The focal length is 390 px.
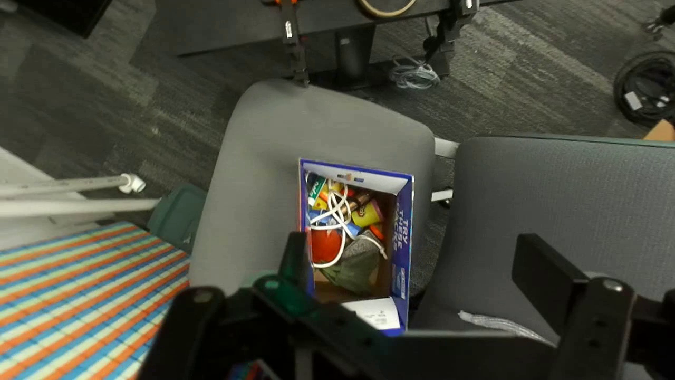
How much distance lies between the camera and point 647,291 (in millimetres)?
347

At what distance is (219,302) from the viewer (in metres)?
0.106

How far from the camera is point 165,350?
87 mm

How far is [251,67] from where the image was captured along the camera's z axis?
128.1 cm

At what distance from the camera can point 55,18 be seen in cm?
128.2

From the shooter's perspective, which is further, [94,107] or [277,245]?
[94,107]

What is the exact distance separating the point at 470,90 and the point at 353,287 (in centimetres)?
81.2

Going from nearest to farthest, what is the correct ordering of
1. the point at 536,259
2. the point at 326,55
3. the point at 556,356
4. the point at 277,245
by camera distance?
the point at 556,356, the point at 536,259, the point at 277,245, the point at 326,55

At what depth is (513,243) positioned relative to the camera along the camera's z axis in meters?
0.521

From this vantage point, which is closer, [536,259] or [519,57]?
[536,259]

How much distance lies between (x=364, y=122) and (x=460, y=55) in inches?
26.19

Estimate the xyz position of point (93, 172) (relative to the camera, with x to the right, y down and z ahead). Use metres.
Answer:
(-0.844, -0.065, 1.328)

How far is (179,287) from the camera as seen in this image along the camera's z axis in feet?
3.003

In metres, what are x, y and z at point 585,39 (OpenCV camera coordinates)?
(0.773, -0.478, 1.218)

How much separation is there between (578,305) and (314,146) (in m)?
0.658

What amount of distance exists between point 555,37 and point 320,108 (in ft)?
3.010

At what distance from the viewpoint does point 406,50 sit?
1.173 meters

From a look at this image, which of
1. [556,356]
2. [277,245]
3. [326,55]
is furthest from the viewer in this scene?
[326,55]

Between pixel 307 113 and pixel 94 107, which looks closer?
pixel 307 113

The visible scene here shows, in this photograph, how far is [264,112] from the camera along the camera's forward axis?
755mm

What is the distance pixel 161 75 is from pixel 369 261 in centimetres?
100.3

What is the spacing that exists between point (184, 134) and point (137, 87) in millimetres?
221

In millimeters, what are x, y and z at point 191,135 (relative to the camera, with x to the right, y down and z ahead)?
(-498, -188, 1303)
